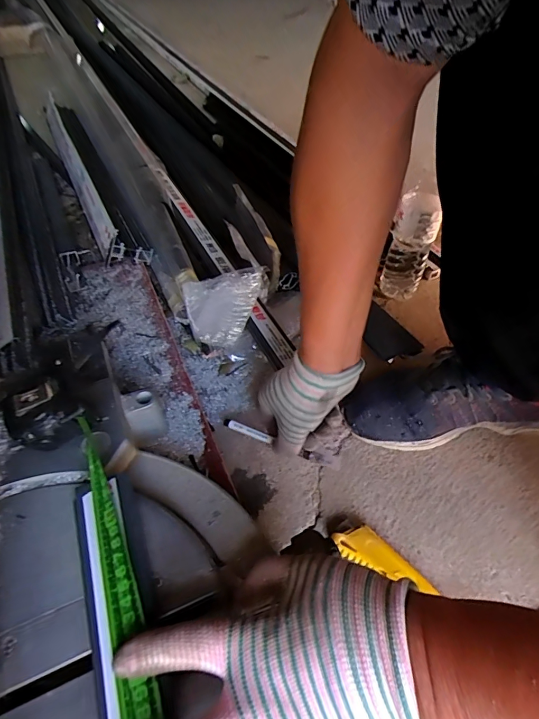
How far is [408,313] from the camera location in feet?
2.287

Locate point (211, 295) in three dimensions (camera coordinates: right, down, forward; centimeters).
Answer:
(-8.0, -8.8, 57.5)

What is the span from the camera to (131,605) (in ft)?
0.900

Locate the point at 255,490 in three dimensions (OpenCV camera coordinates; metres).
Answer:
(-0.016, 0.147, 0.466)

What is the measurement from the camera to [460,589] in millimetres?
400

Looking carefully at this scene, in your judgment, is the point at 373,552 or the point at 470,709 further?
the point at 373,552

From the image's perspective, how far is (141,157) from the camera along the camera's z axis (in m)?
0.856

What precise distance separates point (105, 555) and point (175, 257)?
44.5 cm

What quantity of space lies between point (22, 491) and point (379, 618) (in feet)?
0.962

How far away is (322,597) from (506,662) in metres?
0.097

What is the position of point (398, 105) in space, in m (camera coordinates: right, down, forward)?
(0.087, -0.171, 0.281)

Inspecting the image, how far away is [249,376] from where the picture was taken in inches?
22.97

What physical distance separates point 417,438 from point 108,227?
553mm

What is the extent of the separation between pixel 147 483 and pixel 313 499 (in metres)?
0.186

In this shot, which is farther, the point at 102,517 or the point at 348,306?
the point at 348,306

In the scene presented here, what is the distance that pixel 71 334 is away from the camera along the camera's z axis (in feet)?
1.888

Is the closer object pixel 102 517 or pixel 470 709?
pixel 470 709

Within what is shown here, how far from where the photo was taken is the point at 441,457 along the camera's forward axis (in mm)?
503

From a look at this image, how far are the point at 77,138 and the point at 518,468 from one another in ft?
3.554

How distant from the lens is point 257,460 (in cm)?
49.5

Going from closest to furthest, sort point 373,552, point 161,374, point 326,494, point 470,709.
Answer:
point 470,709 < point 373,552 < point 326,494 < point 161,374

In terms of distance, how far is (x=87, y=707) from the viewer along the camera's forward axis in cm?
25.8

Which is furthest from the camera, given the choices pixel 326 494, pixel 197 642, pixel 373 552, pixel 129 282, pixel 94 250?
pixel 94 250
